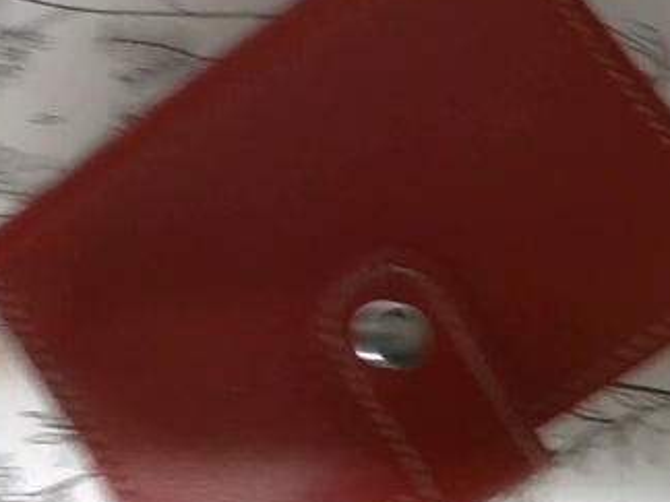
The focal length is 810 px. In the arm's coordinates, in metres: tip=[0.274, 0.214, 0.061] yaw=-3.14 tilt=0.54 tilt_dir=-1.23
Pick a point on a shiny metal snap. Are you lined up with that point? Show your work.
Shiny metal snap: at (389, 333)
Where the gripper would land: (324, 417)
Offset right in the picture ≈ 0.010 m
Offset up in the picture ≈ 0.013 m
Picture right, in the arm's axes = (cos(yaw), sin(yaw)) = (cos(-3.14), sin(-3.14)) = (-1.000, -0.002)
Picture up, in the arm's axes = (-sin(yaw), cos(yaw)) = (0.002, -1.000)
Move = offset right * picture right + offset up * picture up = 0.010 * (-1.000, -0.002) + 0.013 * (0.002, -1.000) = (-0.010, -0.013) m
Goal = tip + move = (0.274, 0.214) + (-0.010, -0.013) = (0.264, 0.201) m
Length of the move = sqrt((-0.010)^2 + (-0.013)^2) = 0.016 m
Lined up (within 0.02 m)? 0.016 < 0.02, so yes
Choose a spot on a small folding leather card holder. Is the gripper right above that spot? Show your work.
Small folding leather card holder: at (307, 304)
Where the gripper would land: (324, 417)
Offset right in the picture ≈ -0.002 m
Offset up in the picture ≈ 0.017 m
Picture right, in the arm's axes = (cos(yaw), sin(yaw)) = (cos(-3.14), sin(-3.14)) = (-1.000, -0.002)
Picture up, in the arm's axes = (-sin(yaw), cos(yaw)) = (0.002, -1.000)
Move = offset right * picture right + offset up * picture up = -0.002 * (-1.000, -0.002) + 0.017 * (0.002, -1.000) = (0.002, -0.017) m
Goal = tip + move = (0.274, 0.214) + (0.002, -0.017) = (0.276, 0.197) m
Length of the move = sqrt(0.002^2 + (-0.017)^2) = 0.017 m
Lined up (within 0.02 m)? 0.017 < 0.02, so yes
